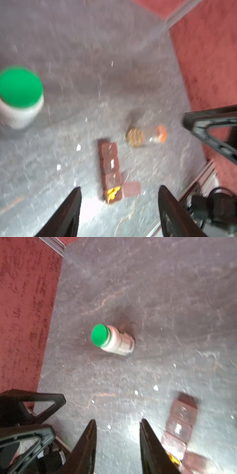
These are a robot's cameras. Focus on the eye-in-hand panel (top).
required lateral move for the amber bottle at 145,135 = right
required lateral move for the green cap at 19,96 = left
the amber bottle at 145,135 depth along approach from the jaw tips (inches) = 8
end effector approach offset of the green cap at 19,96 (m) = 0.07
